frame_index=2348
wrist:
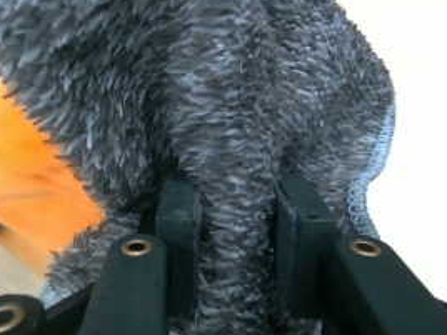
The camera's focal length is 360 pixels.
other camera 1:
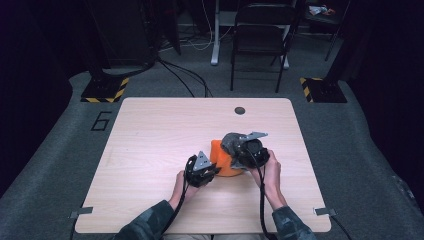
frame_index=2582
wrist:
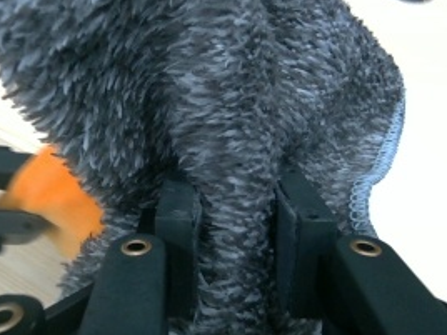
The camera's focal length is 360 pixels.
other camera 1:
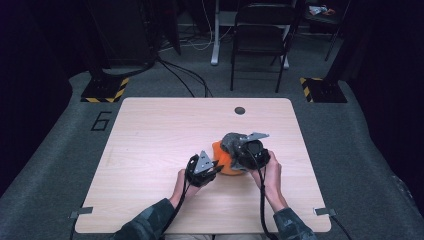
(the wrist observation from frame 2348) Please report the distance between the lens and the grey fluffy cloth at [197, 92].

0.080 metres

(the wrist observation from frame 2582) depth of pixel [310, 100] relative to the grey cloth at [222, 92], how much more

0.021 metres

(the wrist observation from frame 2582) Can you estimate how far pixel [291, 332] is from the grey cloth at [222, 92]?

0.059 metres

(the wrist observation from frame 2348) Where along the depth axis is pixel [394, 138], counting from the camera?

0.230 metres

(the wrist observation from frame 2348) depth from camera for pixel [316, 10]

0.095 metres

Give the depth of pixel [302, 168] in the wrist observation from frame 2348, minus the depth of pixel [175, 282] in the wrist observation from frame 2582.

0.038 metres

